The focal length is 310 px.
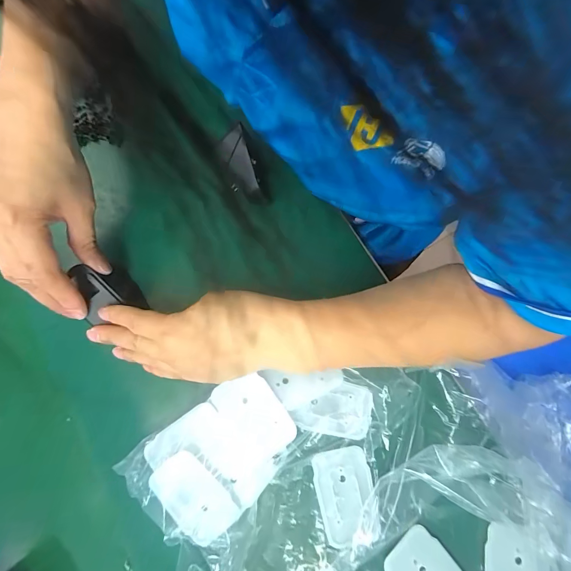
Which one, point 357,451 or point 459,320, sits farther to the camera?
point 357,451

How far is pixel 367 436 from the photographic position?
0.26 meters

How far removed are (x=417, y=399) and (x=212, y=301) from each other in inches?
7.34

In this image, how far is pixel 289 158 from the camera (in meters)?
0.25

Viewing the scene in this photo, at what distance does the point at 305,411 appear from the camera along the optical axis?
0.856 feet

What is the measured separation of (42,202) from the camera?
20.6 cm

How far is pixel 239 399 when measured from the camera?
0.846 feet

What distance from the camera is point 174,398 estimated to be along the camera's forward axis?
0.27m

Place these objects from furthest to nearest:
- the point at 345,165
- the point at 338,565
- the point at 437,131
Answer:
1. the point at 338,565
2. the point at 345,165
3. the point at 437,131

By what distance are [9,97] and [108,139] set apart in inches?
4.27

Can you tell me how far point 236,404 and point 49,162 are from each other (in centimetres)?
22.0

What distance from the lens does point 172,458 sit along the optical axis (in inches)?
9.62

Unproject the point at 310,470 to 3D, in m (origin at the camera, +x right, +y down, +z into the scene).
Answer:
(0.020, 0.150, 0.253)

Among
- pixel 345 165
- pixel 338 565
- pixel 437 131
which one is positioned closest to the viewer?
pixel 437 131

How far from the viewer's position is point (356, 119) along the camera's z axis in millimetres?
163

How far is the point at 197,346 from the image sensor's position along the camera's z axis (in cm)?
20.6

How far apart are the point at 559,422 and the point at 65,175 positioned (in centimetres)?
67.3

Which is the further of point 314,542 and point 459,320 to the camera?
point 314,542

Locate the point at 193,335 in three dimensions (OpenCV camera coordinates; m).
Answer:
(-0.060, 0.033, 0.206)

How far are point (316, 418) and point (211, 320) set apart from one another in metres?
0.13

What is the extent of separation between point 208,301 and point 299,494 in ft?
0.57

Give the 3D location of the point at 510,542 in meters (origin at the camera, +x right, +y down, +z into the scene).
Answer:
(0.173, 0.197, 0.239)

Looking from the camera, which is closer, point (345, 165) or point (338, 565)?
point (345, 165)
